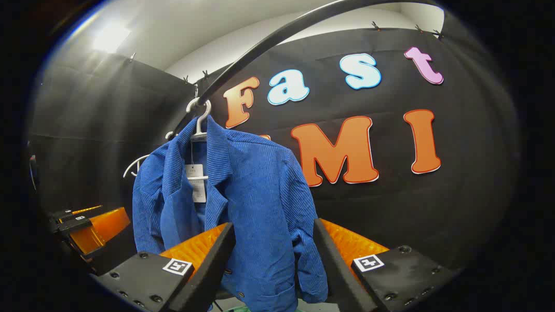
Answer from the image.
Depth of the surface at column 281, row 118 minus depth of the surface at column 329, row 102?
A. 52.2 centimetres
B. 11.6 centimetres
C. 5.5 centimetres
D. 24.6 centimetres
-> B
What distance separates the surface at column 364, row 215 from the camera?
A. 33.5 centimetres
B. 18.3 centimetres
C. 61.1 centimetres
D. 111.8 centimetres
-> C
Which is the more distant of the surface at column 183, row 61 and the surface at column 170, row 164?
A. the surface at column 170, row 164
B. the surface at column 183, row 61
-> B
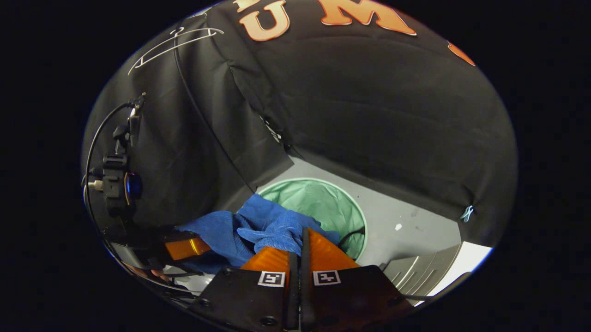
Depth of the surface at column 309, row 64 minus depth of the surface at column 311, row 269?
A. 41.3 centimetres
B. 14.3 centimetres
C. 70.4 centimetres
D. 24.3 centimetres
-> A
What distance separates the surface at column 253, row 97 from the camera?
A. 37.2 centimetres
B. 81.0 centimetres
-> B
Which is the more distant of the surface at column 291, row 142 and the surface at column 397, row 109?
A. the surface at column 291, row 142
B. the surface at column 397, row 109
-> A
